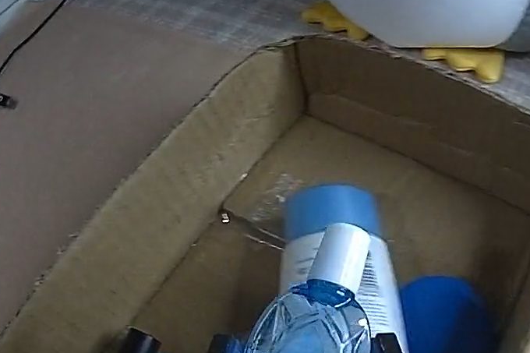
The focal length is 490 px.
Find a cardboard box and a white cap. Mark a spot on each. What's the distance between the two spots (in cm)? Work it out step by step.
Cardboard box: pixel (475, 184), depth ≈ 24.2 cm
White cap: pixel (340, 258), depth ≈ 13.0 cm
Difference in the image plane ≈ 8.6 cm
Depth difference = 24.2 − 13.0 = 11.2 cm
Total distance = √(difference in the image plane² + depth difference²) = √(8.6² + 11.2²) = 14.1 cm
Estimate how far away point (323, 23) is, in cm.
33.7
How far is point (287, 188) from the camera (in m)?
0.256
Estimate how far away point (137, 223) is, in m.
0.214
